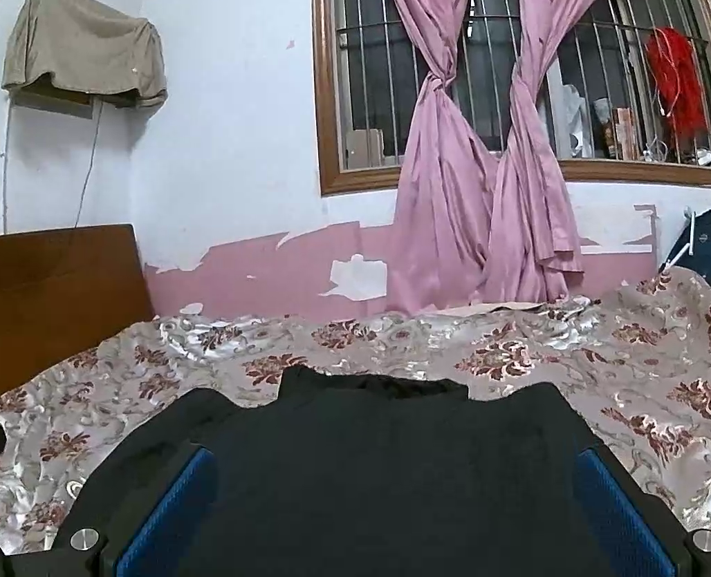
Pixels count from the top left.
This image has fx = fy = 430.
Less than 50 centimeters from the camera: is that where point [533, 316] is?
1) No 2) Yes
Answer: 1
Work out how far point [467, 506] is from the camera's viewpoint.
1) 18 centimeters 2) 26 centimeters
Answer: 2
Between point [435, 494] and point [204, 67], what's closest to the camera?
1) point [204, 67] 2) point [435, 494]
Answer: 2
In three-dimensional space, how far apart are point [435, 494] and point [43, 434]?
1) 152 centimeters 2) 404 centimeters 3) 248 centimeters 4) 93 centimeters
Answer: 4
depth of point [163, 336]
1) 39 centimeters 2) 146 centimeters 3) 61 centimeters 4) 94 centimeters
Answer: 2
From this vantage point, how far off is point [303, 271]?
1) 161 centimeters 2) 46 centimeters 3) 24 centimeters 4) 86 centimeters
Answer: 1
